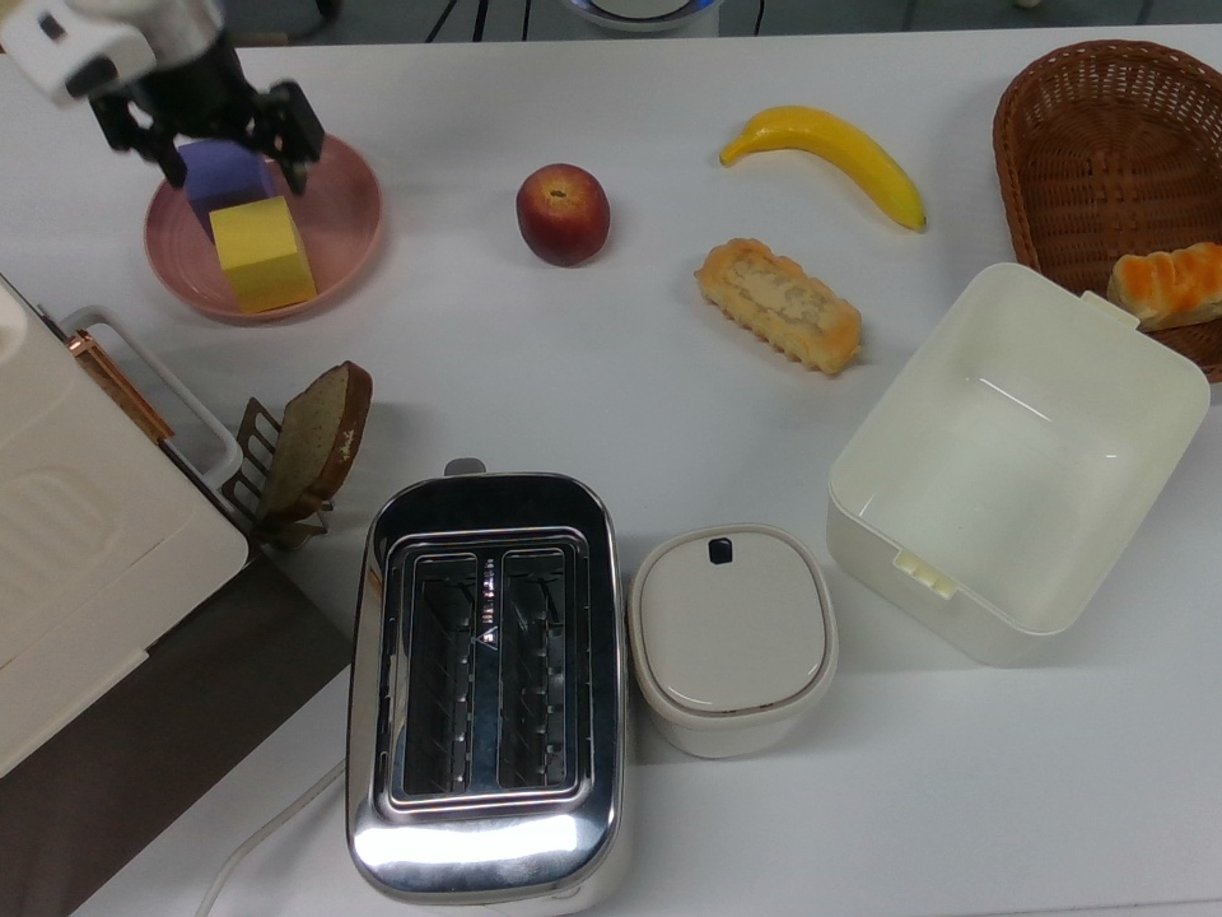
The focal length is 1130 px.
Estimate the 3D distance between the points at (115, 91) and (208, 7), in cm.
13.2
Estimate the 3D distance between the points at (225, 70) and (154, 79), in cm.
4.7
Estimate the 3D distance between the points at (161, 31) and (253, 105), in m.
0.107
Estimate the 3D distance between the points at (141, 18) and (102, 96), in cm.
13.7
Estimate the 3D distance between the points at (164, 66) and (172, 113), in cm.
3.9
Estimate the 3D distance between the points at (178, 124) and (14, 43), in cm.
12.4
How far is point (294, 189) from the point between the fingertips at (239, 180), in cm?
4.7
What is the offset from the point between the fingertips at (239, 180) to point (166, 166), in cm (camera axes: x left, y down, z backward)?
4.3, -0.3, 3.0
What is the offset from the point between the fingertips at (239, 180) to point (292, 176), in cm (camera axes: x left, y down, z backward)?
-5.0, 0.3, 2.3
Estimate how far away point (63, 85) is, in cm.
68.4
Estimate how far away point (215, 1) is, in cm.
71.9
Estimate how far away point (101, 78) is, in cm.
69.8
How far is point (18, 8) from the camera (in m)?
0.689
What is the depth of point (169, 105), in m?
0.755
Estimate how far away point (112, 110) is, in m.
0.797
